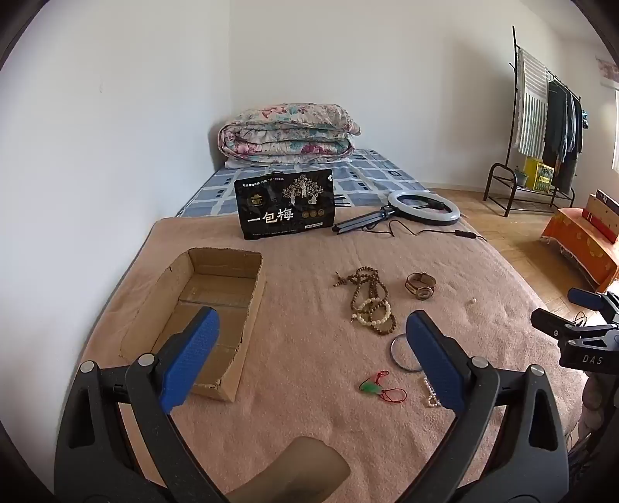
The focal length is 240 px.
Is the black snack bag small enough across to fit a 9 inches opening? yes
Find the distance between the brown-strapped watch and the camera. Close to 17.0 inches.
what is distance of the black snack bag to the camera I'd estimate 21.9 inches.
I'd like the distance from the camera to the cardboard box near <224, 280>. The cardboard box near <224, 280> sits about 17.3 inches away.
